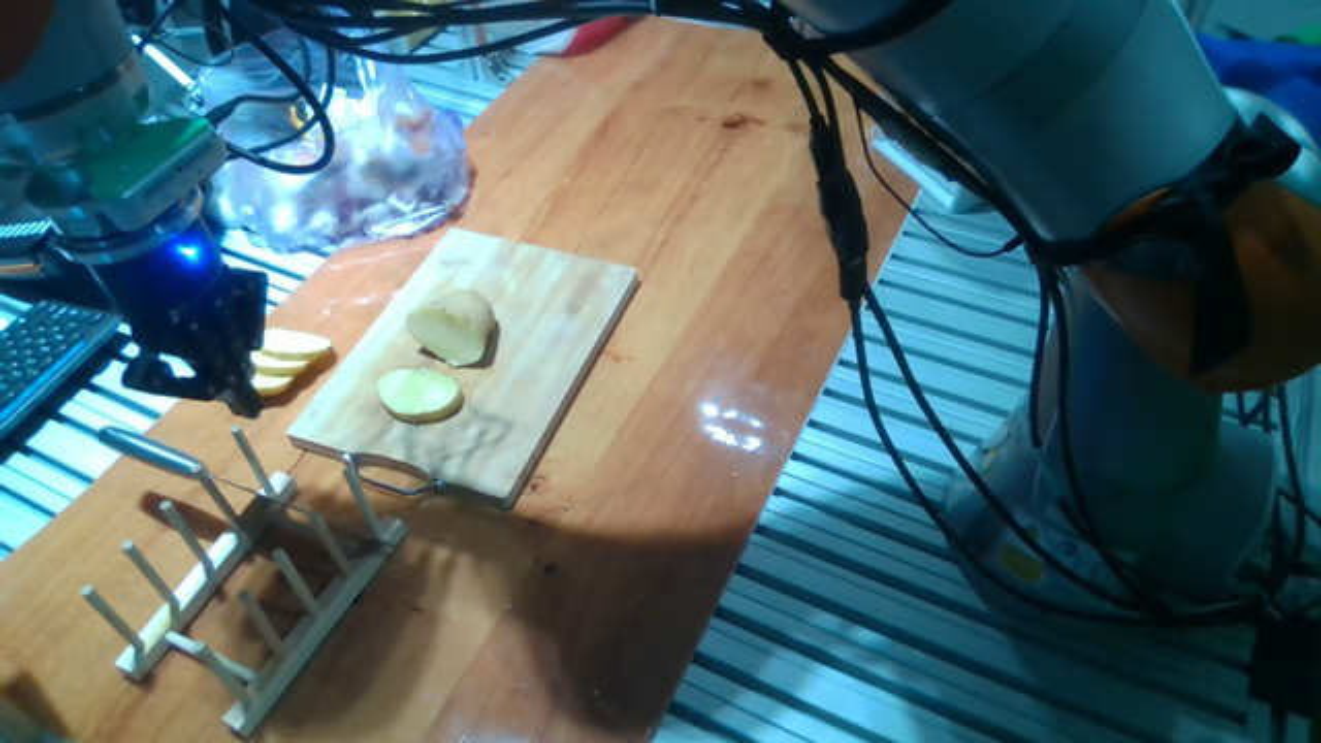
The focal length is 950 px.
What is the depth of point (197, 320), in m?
0.643
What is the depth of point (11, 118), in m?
0.503
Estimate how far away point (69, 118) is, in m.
0.513
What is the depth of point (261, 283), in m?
0.698
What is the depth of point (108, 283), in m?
0.602
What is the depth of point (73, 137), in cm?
52.2
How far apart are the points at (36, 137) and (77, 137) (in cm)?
1.9
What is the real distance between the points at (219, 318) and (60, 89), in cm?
19.7
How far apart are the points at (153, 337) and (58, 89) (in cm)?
17.7
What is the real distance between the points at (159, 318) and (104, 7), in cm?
20.2
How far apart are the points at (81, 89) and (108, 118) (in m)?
0.022
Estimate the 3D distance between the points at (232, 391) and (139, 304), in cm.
10.7
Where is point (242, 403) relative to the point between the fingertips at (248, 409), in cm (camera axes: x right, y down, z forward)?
0.4, -0.5, -2.1
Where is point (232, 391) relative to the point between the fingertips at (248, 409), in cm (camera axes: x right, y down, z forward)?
0.1, -1.5, -3.1
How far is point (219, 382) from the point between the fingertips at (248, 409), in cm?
5.1
